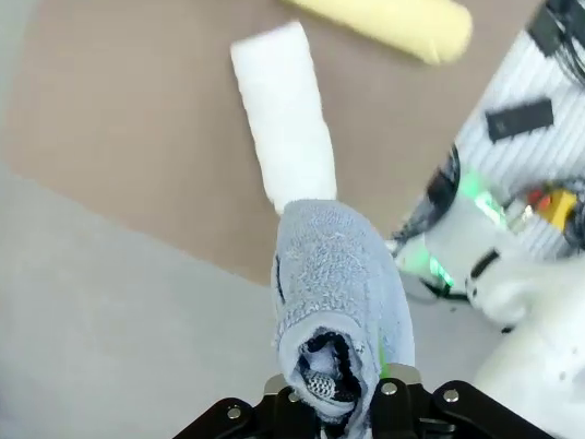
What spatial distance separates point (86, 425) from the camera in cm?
198.0

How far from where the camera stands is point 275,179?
0.448 m

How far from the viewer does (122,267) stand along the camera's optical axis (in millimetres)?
1541

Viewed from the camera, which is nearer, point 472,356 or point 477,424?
point 477,424

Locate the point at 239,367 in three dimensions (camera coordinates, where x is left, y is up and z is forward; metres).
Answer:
(0.256, -0.707, 1.796)

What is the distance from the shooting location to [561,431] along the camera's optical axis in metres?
0.343

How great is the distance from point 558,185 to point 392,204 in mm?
397

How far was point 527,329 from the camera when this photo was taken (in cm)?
41.7

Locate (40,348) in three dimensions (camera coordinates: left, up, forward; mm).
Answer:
(1335, -667, 1718)

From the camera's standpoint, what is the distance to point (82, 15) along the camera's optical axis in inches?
16.07

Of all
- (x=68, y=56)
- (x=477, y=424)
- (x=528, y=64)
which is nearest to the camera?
(x=477, y=424)

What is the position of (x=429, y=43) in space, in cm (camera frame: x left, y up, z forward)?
(-14.9, 19.5, 38.9)

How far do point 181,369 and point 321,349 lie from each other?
74.98 inches

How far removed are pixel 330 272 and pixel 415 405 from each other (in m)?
0.048

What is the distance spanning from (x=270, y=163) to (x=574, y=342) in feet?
1.353

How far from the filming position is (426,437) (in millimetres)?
97

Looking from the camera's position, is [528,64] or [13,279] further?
[13,279]

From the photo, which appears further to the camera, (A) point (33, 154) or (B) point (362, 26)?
(A) point (33, 154)

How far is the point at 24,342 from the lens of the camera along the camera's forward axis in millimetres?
1699

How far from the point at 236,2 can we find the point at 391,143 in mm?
266

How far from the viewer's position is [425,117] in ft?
1.609

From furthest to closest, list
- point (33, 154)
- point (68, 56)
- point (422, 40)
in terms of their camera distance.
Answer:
point (33, 154), point (68, 56), point (422, 40)

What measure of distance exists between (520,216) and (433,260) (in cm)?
18.8
